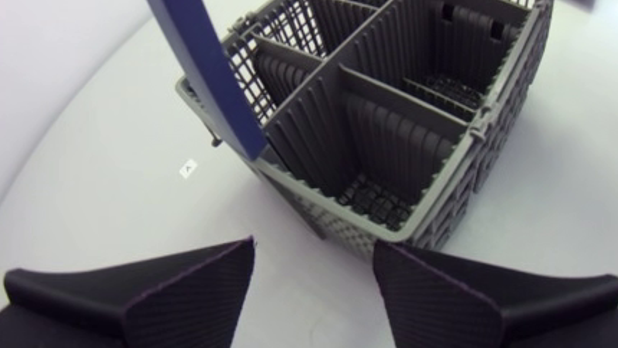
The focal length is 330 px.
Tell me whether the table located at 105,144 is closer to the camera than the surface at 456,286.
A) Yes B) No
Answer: B
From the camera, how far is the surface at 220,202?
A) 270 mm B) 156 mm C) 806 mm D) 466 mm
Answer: A
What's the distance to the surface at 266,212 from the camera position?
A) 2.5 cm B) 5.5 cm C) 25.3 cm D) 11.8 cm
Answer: C
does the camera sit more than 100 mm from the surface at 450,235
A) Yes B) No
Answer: A
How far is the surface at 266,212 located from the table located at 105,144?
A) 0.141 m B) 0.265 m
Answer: B
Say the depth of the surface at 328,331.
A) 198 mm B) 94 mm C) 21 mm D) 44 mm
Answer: A
